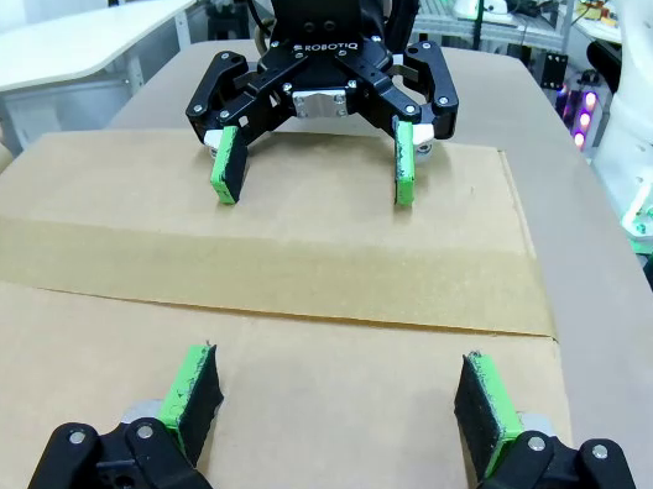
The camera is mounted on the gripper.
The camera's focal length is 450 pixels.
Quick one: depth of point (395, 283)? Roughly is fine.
0.18m
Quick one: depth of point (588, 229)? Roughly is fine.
0.37m
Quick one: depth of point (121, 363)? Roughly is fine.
0.15m
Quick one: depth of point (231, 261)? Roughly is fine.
0.19m
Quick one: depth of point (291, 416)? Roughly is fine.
0.14m
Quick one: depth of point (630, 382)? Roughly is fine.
0.26m
